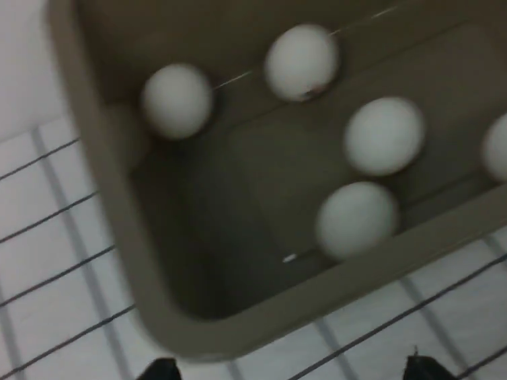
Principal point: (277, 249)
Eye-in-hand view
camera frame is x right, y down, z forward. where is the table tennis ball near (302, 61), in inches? (0.6, -4.1, 13.4)
